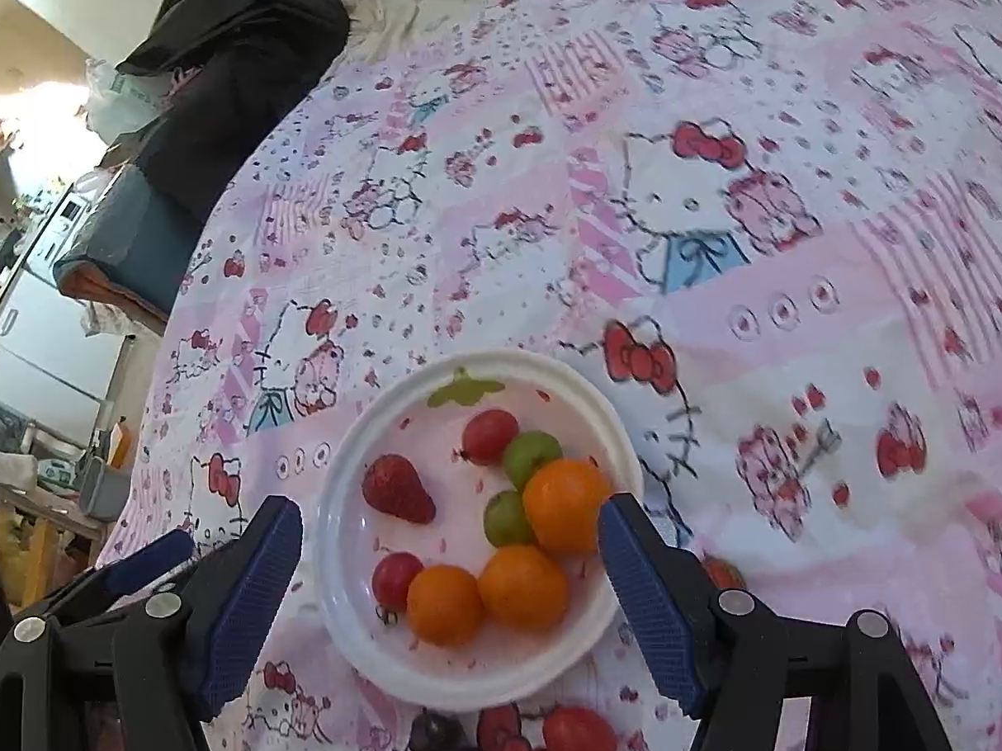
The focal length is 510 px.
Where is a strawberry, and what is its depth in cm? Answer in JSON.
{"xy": [398, 488], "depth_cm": 28.4}
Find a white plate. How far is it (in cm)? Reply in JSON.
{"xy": [337, 482], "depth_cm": 31.3}
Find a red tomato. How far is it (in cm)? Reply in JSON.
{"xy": [578, 739], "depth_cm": 16.6}
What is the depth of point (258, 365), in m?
0.430
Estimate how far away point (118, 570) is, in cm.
21.5
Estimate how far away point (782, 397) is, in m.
0.192
